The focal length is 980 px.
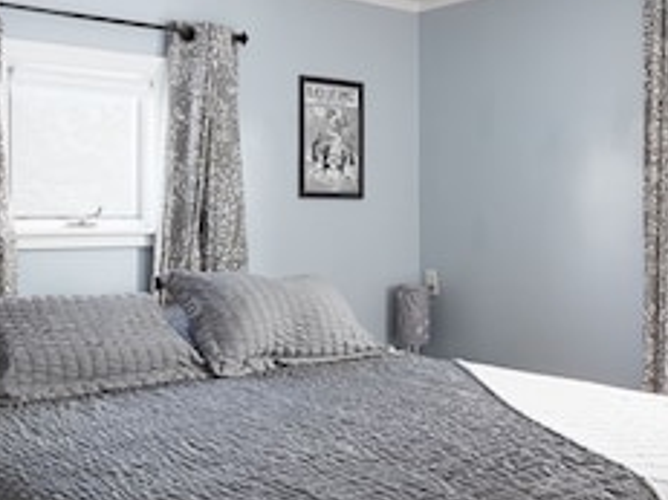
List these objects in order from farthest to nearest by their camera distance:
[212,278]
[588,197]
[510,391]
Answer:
[588,197], [212,278], [510,391]

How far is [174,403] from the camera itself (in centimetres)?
277

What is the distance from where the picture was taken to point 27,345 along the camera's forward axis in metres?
2.85

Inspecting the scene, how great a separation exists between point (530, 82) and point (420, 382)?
6.04 ft

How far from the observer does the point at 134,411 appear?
267cm

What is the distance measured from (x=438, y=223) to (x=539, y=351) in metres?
0.83

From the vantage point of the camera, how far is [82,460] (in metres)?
2.17

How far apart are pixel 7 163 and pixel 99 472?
1761 mm

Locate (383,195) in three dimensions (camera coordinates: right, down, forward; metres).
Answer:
(0.23, -0.27, 4.80)

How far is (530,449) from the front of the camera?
225 cm

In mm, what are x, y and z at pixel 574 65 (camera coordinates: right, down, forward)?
(1019, -794, 4215)

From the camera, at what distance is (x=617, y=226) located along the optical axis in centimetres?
408

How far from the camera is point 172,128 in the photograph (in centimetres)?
393

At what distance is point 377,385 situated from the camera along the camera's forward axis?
119 inches

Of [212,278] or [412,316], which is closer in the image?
[212,278]

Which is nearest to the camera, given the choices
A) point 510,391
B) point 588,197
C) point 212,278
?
point 510,391

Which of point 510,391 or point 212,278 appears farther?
point 212,278

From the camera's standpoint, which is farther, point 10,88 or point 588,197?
point 588,197

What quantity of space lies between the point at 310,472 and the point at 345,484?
0.11 m

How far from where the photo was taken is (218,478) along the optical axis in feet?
6.66

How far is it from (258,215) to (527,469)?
240cm

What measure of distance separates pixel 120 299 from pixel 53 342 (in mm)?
391

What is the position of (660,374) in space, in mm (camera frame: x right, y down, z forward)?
(1244, 472, 3837)
